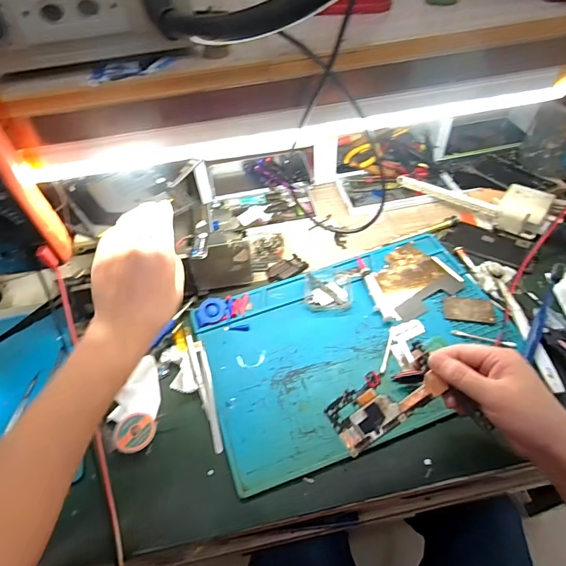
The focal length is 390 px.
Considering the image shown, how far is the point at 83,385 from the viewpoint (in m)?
0.323

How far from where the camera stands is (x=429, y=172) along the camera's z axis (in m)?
0.713

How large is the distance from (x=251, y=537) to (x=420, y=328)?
33.4cm

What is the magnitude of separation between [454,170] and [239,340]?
0.502m

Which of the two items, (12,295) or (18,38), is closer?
(18,38)

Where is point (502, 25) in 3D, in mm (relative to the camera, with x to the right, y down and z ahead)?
(214, -251, 387)

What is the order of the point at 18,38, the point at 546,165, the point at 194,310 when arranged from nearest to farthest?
the point at 18,38 → the point at 194,310 → the point at 546,165

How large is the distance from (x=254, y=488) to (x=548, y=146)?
26.88 inches

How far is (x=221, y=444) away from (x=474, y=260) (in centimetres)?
42.6

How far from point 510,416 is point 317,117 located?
31.6 cm

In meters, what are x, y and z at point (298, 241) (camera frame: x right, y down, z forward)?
(0.024, -0.066, 0.633)

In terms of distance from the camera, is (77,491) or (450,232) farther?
(450,232)

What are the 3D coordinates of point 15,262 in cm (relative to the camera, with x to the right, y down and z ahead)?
(-28.0, -2.1, 40.6)

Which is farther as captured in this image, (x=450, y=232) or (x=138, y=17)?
(x=450, y=232)

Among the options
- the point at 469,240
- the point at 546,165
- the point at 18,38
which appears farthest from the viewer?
the point at 546,165

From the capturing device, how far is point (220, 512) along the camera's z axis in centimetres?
38.9

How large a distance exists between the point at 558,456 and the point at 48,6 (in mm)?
538

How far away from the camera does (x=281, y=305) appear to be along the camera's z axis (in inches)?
21.18

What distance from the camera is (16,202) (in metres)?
0.352

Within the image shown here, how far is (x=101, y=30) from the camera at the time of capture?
1.044 ft

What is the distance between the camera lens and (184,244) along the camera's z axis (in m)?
0.504

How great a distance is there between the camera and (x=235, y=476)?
0.405 metres

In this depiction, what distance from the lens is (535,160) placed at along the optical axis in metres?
0.685
